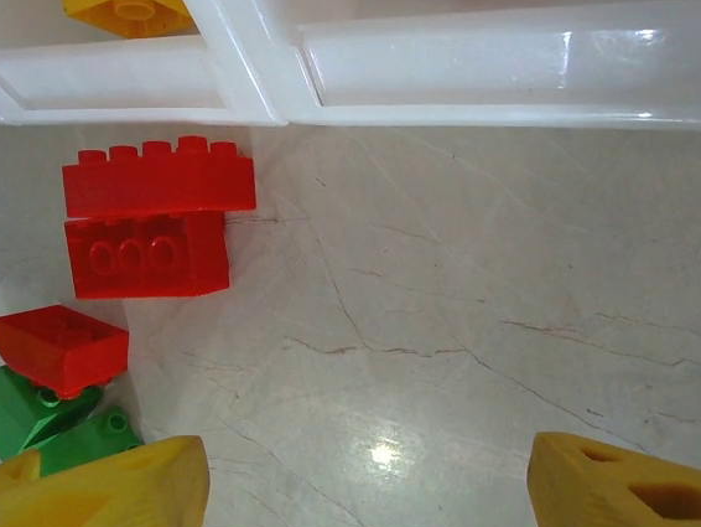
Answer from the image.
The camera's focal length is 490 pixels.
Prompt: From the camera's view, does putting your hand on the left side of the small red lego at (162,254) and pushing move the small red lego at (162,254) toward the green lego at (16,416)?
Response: no

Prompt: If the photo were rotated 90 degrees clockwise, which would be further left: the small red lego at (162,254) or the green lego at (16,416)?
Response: the green lego

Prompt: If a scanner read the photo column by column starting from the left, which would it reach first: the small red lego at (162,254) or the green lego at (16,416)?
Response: the green lego

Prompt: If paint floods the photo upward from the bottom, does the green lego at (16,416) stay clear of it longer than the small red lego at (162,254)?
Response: no

